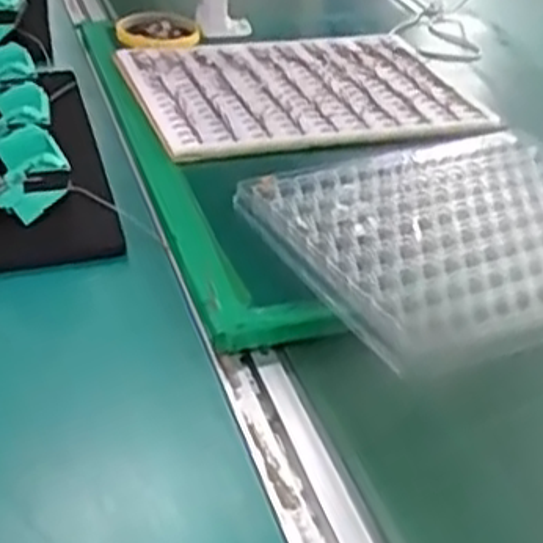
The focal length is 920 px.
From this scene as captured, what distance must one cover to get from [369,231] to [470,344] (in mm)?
127

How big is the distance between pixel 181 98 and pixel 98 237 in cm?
25.3

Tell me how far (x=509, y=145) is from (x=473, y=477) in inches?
14.37

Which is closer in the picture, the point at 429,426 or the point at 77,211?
the point at 429,426

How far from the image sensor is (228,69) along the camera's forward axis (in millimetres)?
987

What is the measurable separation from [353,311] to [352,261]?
4.0 cm

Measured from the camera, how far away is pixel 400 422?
561 mm

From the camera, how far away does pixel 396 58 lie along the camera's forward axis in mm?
1024

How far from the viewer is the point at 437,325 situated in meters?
0.586

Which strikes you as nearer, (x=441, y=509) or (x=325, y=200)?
(x=441, y=509)

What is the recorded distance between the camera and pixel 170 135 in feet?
2.675

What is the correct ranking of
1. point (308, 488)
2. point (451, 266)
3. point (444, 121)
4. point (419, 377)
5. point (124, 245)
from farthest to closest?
point (444, 121) → point (124, 245) → point (451, 266) → point (419, 377) → point (308, 488)

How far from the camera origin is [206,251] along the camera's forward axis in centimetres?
67.1

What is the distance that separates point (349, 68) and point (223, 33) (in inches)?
7.43

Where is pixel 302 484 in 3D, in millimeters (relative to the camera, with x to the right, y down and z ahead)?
(17, 116, 510)

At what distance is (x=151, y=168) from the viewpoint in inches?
31.11

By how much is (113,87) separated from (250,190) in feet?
1.142

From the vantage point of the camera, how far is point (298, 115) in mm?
886

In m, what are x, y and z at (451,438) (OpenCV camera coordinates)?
(0.108, 0.101, 0.556)

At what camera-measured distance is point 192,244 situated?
0.682 m

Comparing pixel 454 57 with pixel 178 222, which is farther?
pixel 454 57

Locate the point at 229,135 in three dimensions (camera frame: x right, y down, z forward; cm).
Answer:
(-3.8, -12.3, 83.5)

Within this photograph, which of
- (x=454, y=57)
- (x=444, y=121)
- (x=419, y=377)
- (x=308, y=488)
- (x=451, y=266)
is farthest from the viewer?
(x=454, y=57)
